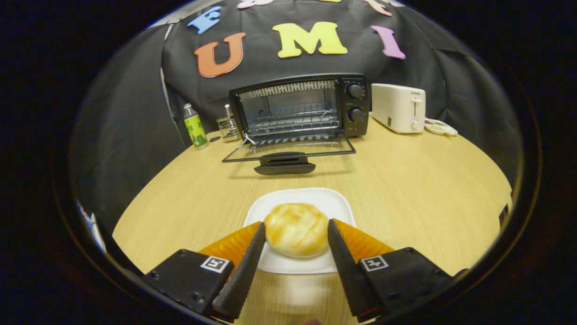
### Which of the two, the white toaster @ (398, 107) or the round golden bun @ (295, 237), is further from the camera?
The white toaster

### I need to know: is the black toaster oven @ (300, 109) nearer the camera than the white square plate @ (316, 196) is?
No

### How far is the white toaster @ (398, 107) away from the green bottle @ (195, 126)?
67.2 centimeters

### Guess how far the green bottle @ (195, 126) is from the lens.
46.7 centimeters

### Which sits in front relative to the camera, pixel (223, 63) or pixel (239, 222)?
Pixel (239, 222)

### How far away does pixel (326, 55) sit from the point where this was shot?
54.0 centimeters

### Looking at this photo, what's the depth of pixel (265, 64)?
59.1 centimeters

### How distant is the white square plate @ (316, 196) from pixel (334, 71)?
70.3 centimeters

